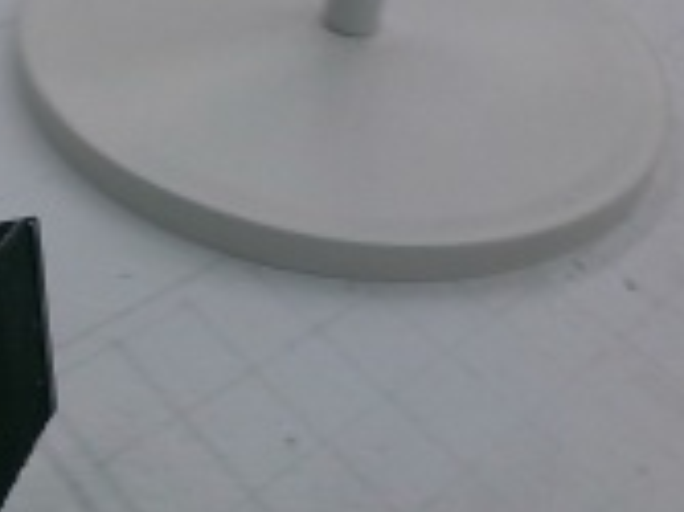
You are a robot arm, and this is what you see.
Q1. Where along the depth axis is the spot at pixel column 587, row 202, counting from the camera?
A1. 242 mm

Q2. The spot at pixel column 276, row 92: more than 200 mm from the lens or not?
A2. yep

Q3. distance from camera to the spot at pixel column 538, row 477?
A3. 190 mm

Q4. From this vantage point, how far off is the spot at pixel column 522, row 501?
A4. 185 mm

Q5. What is the depth value of the spot at pixel column 403, row 149?
A5. 247 mm

Q6. Check: the spot at pixel column 325, row 198 nearer than 91 mm to camera?
A6. nope

